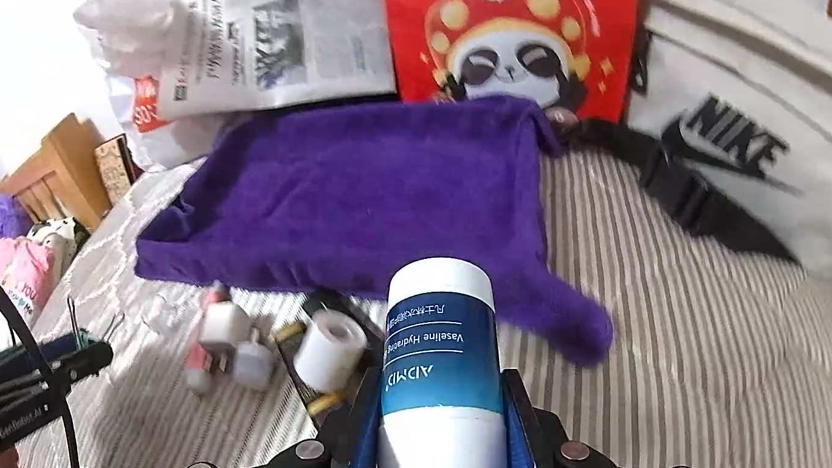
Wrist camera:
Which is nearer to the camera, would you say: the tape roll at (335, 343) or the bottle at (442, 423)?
bottle

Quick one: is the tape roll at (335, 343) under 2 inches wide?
Yep

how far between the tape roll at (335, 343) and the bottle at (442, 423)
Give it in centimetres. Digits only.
10.1

